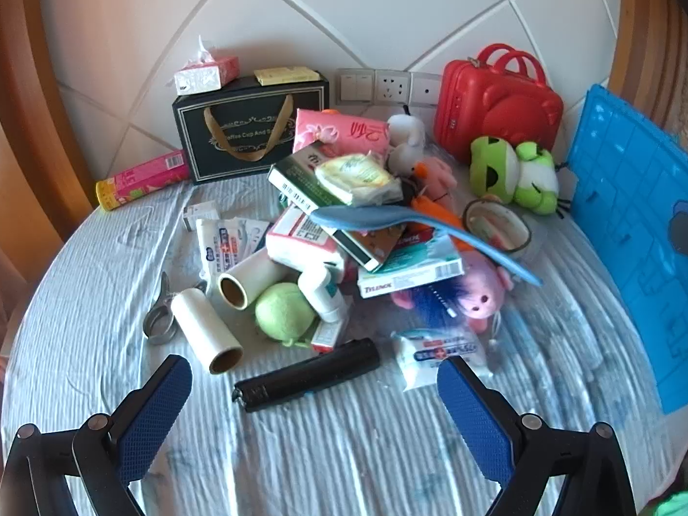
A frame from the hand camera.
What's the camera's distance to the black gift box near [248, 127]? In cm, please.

The z-distance from the camera to the black gift box near [248, 127] is 49.2cm.

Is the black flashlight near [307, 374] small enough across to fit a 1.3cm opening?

Nope.

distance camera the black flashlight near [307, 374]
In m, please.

From the viewpoint of this photo, the black flashlight near [307, 374] is 0.287m away.

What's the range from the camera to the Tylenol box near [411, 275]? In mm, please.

In this image, the depth of the Tylenol box near [411, 275] is roughly 285mm.

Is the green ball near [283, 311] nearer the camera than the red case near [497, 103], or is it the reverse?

Comparing the green ball near [283, 311] and the red case near [497, 103], the smaller distance from the camera belongs to the green ball.

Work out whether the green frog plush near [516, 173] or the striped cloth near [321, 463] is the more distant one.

Between the green frog plush near [516, 173] and the striped cloth near [321, 463], the more distant from the lens is the green frog plush.

